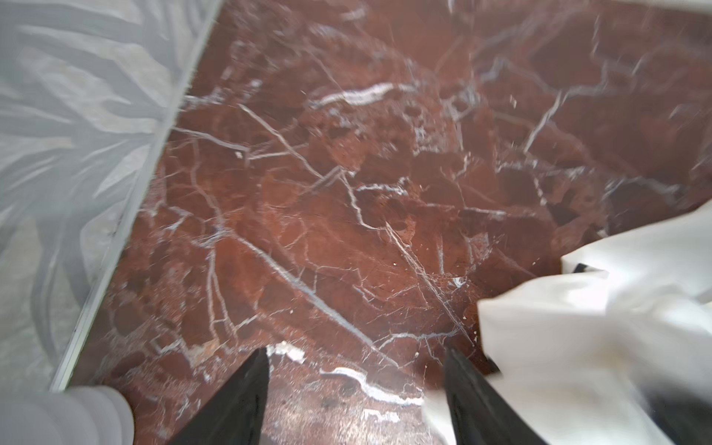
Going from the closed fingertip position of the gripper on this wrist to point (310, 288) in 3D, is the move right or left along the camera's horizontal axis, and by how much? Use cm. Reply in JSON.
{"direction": "left", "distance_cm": 4.6}

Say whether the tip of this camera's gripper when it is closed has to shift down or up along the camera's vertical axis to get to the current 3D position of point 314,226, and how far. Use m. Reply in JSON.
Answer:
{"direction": "up", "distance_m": 0.046}

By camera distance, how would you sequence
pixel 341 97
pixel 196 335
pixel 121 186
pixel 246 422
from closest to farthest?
1. pixel 246 422
2. pixel 196 335
3. pixel 341 97
4. pixel 121 186

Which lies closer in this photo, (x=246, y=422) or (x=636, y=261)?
(x=246, y=422)

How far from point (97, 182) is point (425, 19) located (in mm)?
456

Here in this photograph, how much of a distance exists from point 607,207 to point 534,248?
0.086 m

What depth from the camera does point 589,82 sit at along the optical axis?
28.3 centimetres

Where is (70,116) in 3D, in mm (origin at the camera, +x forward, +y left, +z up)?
(276, 315, 108)

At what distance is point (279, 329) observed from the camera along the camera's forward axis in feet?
0.847

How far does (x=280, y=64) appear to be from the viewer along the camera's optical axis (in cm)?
31.7

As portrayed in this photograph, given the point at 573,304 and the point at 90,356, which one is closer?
the point at 573,304

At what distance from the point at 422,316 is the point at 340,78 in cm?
27.4

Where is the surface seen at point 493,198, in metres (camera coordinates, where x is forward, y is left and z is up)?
(0.267, -0.148, 0.022)

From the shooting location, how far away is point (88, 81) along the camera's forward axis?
284 mm

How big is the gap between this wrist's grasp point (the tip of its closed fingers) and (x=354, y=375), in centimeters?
17.6

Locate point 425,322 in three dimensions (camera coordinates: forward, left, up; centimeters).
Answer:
(25.0, -7.1, -9.4)

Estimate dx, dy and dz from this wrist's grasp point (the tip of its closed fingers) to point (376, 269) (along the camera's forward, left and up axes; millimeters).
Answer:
(168, -24, 4)

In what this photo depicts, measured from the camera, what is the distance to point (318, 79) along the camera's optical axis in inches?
12.16

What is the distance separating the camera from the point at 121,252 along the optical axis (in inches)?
11.28

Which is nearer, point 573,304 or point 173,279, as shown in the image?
point 573,304

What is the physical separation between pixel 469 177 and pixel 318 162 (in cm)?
17.0

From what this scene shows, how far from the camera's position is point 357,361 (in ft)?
0.812

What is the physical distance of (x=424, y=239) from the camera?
26.4 centimetres

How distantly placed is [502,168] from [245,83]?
1.055 ft

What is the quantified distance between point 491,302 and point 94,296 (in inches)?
17.01

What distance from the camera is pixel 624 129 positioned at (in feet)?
0.886

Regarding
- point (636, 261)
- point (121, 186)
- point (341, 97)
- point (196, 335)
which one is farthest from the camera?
point (121, 186)
